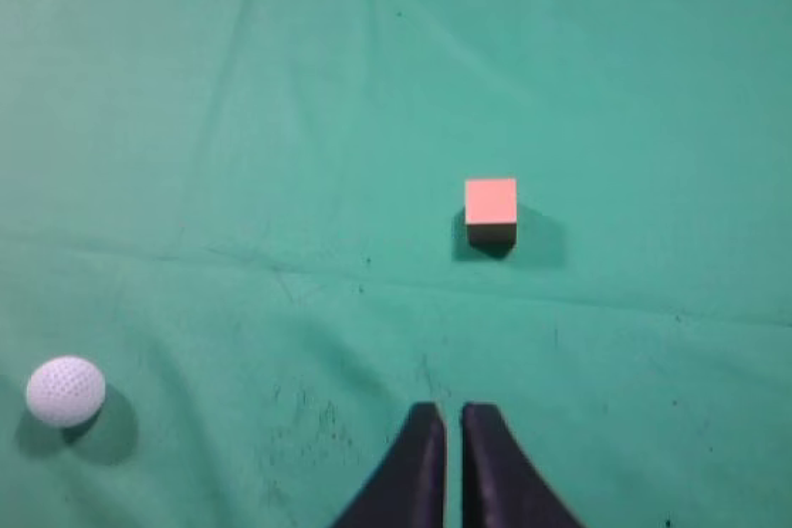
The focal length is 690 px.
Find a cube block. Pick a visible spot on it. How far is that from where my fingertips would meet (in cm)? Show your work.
Where the fingertips would meet: pixel (447, 404), depth ≈ 12.1 cm
Cube block: pixel (493, 205), depth ≈ 42.3 cm
Forward = object depth − fingertip depth = 42.3 − 12.1 = 30.2 cm
Right of the fingertips ≈ 2.5 cm
Down from the fingertips ≈ -5.8 cm
Straight-line distance = √(forward² + right² + down²) = √(30.2² + 2.5² + (-5.8)²) = 30.9 cm
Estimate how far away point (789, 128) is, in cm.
46.7
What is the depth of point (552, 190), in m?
0.461
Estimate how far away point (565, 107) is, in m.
0.488
